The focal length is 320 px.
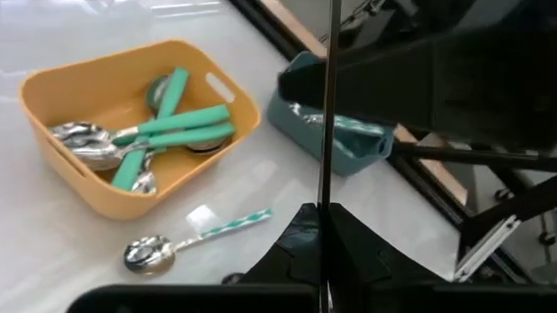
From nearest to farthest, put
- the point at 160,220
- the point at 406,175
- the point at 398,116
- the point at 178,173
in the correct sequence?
1. the point at 398,116
2. the point at 160,220
3. the point at 178,173
4. the point at 406,175

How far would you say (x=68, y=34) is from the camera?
40.9cm

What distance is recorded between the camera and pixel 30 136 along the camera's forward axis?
1.027ft

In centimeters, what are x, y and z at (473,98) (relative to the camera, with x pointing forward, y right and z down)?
(10.8, 6.7, -2.0)

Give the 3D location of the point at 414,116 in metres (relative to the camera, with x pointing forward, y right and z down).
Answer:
(0.107, 0.046, -0.014)

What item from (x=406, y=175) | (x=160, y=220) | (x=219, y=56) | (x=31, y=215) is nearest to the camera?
(x=31, y=215)

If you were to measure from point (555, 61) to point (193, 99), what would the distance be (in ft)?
1.250

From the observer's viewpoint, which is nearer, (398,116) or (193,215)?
(398,116)

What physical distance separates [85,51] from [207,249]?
11.65 inches

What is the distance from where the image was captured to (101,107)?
351 mm

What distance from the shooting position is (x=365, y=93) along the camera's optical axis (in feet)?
0.343

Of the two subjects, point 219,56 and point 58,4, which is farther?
point 219,56

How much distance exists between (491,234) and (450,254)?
0.080 meters

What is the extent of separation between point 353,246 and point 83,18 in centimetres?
50.8

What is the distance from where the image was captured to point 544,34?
0.097 meters

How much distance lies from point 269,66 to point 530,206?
52.6 cm

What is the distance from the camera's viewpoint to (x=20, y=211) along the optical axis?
0.894 ft

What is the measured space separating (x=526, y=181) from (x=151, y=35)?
0.939 m

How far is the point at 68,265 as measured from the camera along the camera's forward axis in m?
0.267

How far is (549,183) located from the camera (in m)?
0.510

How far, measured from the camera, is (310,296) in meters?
0.035

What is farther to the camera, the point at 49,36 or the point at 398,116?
the point at 49,36

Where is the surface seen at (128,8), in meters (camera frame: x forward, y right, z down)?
(0.497, -0.231, -0.228)
